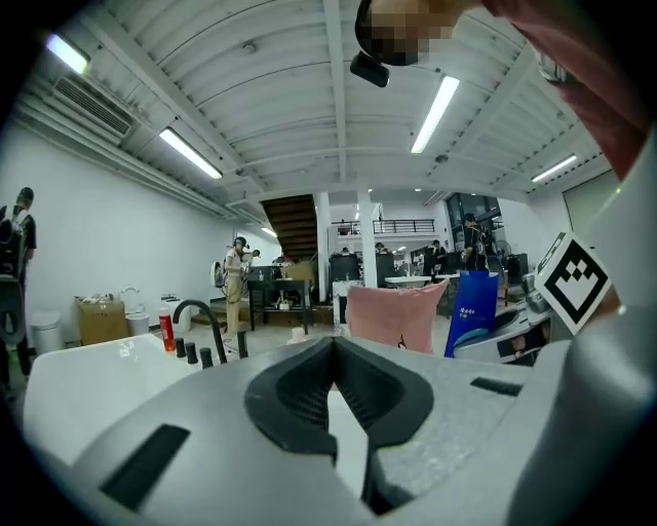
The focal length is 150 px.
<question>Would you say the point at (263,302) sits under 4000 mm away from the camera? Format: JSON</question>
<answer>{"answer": true}</answer>
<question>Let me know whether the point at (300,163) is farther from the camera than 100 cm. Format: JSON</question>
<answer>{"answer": true}</answer>
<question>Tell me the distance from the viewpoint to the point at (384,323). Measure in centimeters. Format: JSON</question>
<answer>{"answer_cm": 79.5}</answer>
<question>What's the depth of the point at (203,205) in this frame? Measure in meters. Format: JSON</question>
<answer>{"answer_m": 2.980}</answer>
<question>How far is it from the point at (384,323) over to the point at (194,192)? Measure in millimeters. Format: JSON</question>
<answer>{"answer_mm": 3846}</answer>
